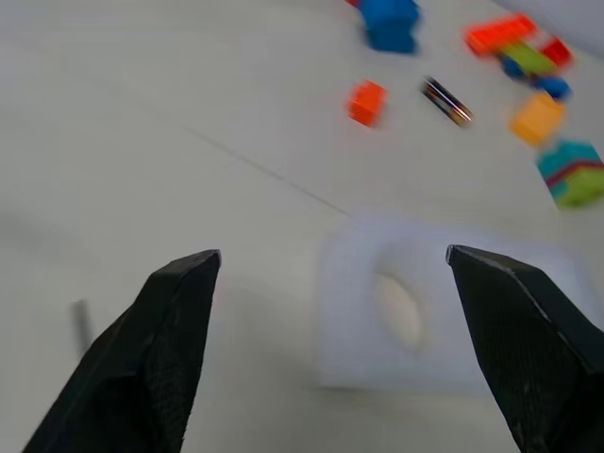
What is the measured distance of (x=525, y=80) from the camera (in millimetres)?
456

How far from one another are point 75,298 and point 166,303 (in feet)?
0.500

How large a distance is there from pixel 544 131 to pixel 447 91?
0.107 metres

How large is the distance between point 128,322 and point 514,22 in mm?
565

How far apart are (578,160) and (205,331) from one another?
402 millimetres

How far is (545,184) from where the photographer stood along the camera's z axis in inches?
14.72

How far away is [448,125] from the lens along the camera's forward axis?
0.370m

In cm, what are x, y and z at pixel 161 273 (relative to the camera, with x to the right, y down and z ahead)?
(-2.8, 1.0, 7.6)

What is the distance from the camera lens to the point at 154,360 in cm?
6.0

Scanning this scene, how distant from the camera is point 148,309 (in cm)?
6.5

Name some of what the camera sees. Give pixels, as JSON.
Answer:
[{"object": "oval hollow", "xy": [378, 312]}]

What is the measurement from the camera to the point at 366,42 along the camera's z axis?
0.393 metres

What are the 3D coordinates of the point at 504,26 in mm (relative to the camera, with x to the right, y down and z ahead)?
(253, -245, 451)

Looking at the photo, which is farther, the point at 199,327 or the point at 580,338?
the point at 199,327

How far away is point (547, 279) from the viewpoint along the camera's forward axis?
7.2 centimetres

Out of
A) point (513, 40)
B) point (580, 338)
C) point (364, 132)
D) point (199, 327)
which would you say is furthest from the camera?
point (513, 40)

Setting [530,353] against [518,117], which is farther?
[518,117]

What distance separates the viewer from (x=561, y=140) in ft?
1.411
